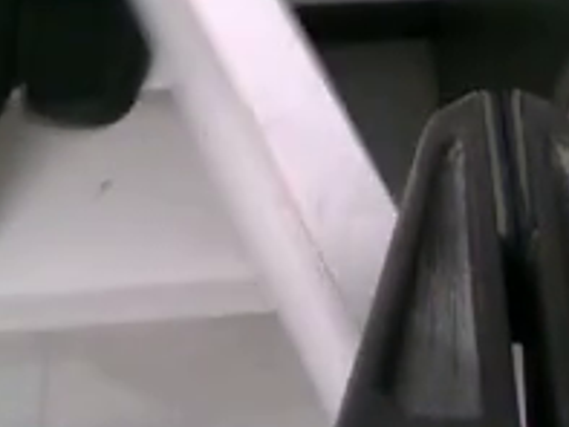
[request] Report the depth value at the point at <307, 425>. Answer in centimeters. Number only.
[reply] 98.9
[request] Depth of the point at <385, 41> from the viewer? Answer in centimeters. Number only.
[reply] 96.3
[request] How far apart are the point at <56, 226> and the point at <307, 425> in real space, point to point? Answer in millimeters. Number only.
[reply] 327
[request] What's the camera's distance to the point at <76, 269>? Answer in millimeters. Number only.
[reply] 864
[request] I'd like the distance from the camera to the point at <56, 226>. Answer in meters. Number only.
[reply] 0.873
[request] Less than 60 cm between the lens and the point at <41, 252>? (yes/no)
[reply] no
